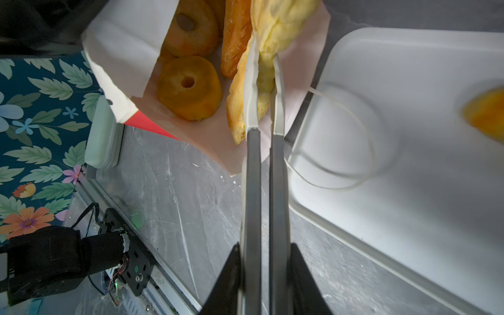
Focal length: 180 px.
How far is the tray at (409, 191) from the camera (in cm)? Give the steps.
Real span ≈ 24.7 cm
Opposite edges: (394, 28), (394, 273)
Span in the image = 273 - 28 = 245 px
Distance from the camera = focal length * real span / span in the image = 180 * 24.7 / 245 = 18.1 cm
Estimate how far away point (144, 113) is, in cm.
13.7
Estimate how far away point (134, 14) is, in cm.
12.2
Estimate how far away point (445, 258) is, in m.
0.160
